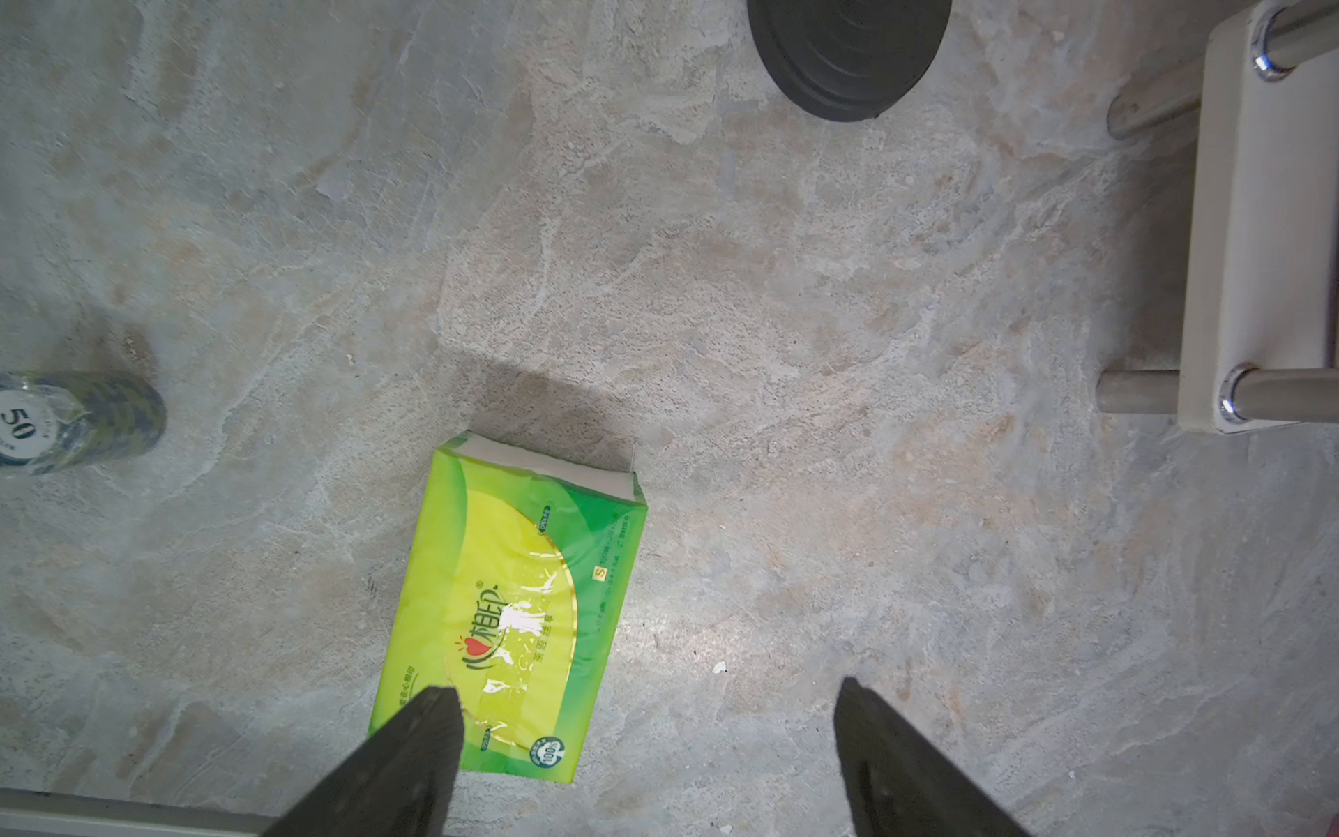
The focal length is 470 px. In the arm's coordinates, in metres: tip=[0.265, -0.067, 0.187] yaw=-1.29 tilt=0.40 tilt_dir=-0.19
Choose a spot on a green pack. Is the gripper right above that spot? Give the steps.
Green pack: pixel (527, 536)
Spot straight below the gripper: (604, 534)
Gap right in the image ≈ -0.032 m
Gap up in the image ≈ 0.001 m
Image right, in the arm's axes = (cos(yaw), sin(yaw)) = (cos(-1.29), sin(-1.29)) = (0.277, -0.961)
Image up, in the arm's axes = (-sin(yaw), cos(yaw)) = (0.961, 0.277)
Move = gap right × image right + gap up × image up = -0.032 × (0.277, -0.961) + 0.001 × (0.961, 0.277) = (-0.008, 0.031) m
Goal = tip + move = (0.265, -0.067) + (-0.008, 0.031) = (0.257, -0.036) m
Length of the move = √((-0.008)² + 0.031²) = 0.032 m
Lined up (within 0.02 m)? 0.032 ≥ 0.02, so no
